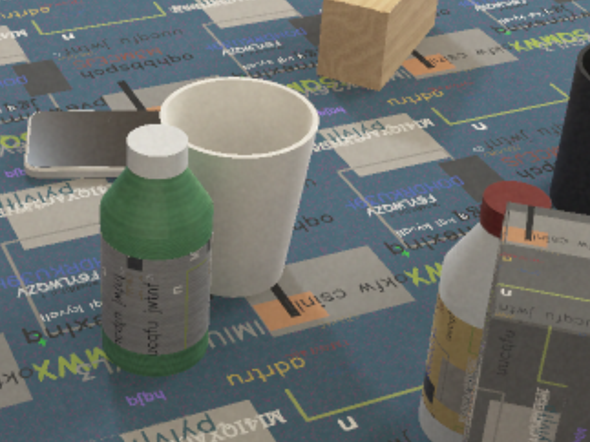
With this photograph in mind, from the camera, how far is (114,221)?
63.5cm

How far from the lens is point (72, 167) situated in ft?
2.695

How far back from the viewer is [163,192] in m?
0.629

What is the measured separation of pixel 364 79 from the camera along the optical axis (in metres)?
0.944

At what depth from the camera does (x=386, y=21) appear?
912 mm
